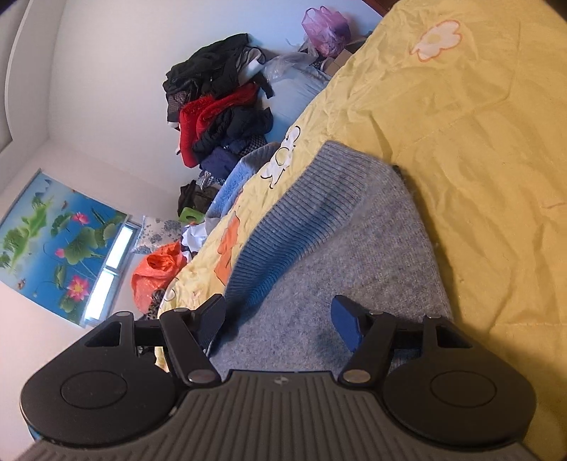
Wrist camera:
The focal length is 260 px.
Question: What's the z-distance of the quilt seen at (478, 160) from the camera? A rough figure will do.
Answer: approximately 0.11 metres

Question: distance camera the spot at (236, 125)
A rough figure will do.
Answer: approximately 1.39 metres

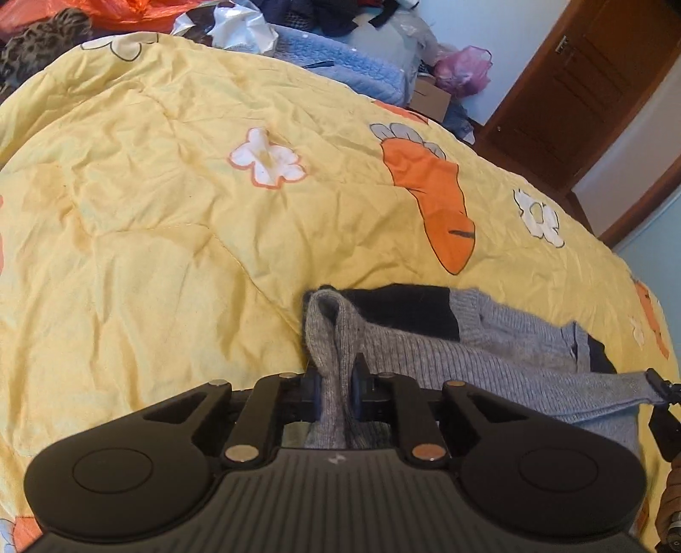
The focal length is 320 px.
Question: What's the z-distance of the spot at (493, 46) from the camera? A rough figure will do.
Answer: approximately 1.36 metres

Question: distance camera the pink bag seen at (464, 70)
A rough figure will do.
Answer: approximately 1.31 metres

